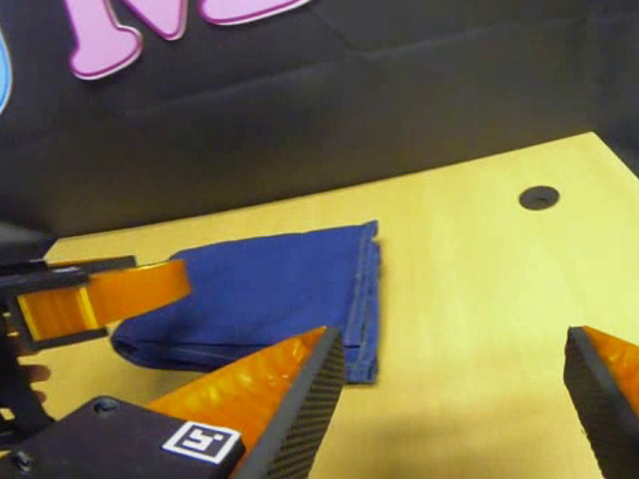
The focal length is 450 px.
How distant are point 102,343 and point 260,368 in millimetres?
564

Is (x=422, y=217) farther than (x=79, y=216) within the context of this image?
No

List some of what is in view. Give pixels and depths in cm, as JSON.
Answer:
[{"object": "bare table", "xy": [488, 291], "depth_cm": 43.6}, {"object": "jeans", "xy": [261, 305], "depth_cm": 48.7}]

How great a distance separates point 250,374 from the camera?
132 millimetres

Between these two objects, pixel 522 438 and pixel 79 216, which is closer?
pixel 522 438

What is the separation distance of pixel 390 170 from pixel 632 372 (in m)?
0.576

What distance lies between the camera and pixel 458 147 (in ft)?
1.980

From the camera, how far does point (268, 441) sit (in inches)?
3.84

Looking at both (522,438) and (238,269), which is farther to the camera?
(238,269)

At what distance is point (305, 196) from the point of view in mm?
714

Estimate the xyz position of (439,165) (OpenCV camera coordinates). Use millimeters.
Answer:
(178, -125, 631)

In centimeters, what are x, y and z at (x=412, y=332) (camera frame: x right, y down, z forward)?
(8.9, 11.0, 43.3)

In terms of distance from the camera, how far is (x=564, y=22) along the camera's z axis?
43.3 centimetres

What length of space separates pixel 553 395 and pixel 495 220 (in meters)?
0.274

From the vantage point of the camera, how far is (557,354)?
341mm

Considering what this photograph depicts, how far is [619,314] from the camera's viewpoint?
0.337m

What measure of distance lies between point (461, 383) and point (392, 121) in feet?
1.299

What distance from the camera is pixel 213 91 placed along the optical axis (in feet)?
1.782
